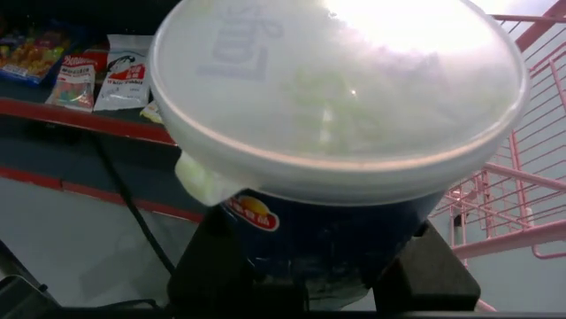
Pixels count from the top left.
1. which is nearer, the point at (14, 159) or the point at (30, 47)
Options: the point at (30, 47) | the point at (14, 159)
the point at (30, 47)
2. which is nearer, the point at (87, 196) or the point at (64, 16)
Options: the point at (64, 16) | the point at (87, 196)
the point at (64, 16)
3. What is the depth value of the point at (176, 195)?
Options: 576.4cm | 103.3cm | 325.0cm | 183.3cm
103.3cm
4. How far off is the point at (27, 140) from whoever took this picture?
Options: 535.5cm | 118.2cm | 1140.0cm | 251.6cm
118.2cm
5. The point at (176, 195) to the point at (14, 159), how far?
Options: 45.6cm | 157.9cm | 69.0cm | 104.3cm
69.0cm
